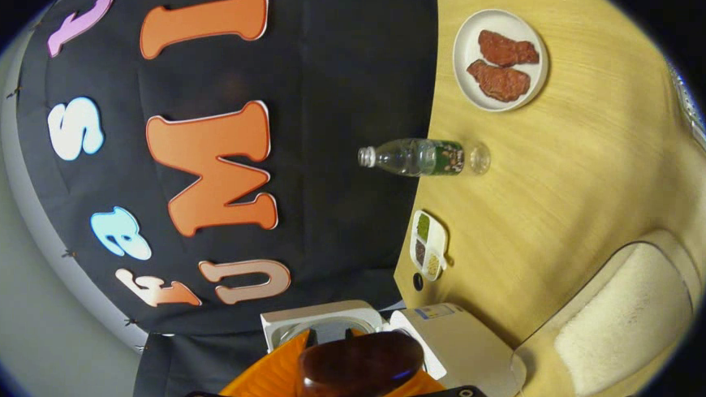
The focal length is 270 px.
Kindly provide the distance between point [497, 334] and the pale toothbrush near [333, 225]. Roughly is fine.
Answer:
can't see any pale toothbrush
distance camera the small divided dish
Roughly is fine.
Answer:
roughly 66 cm
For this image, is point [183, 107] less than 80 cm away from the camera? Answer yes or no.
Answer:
yes
